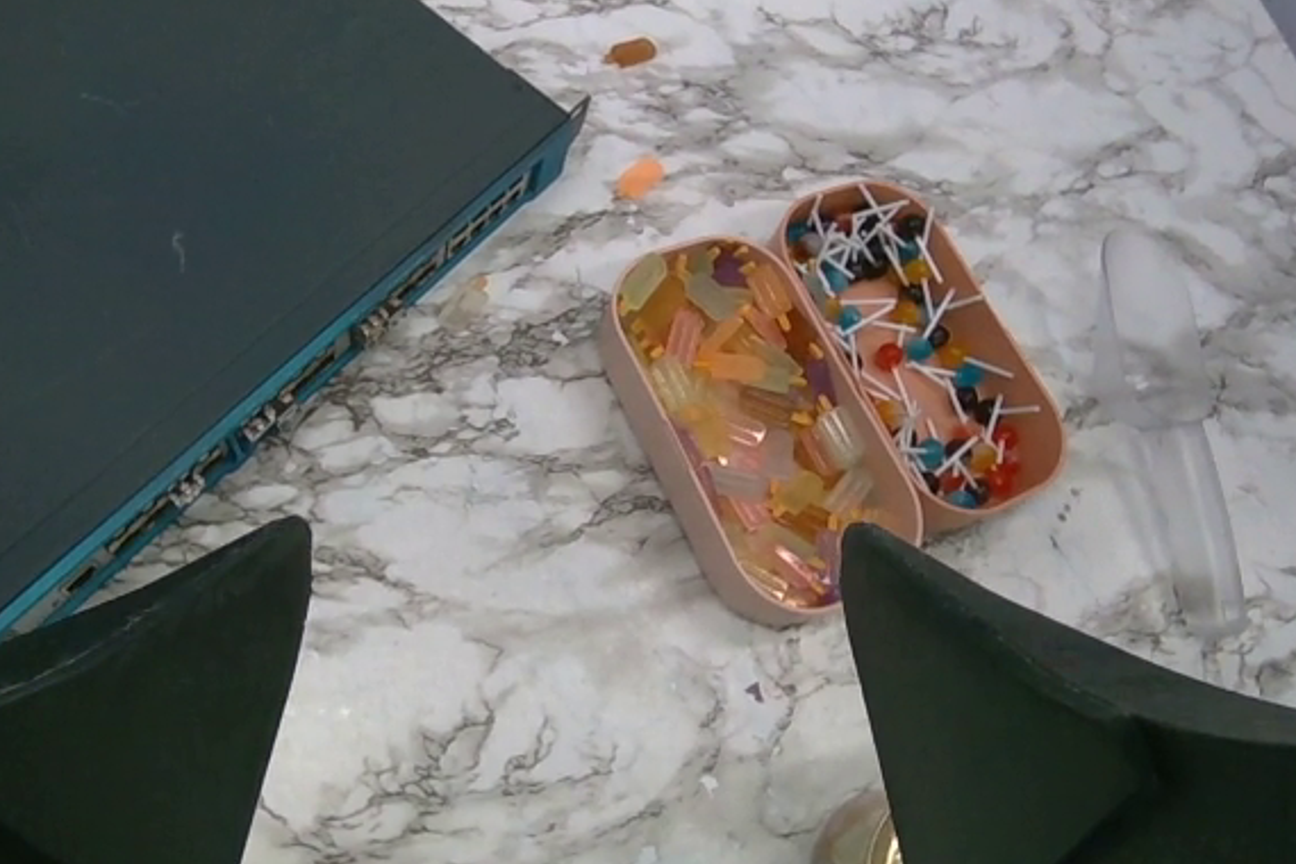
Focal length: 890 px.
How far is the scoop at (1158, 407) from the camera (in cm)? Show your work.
Real span ~ 25.6 cm
Edge pixels: (1112, 234), (1220, 636)
Apparent span = sqrt((1220 - 1112)**2 + (636 - 234)**2) = 416 px
Depth = focal length * real span / apparent span = 890 * 25.6 / 416 = 54.8 cm
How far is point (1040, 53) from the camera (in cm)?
63.2
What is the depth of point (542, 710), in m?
0.39
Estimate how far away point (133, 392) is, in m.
0.35
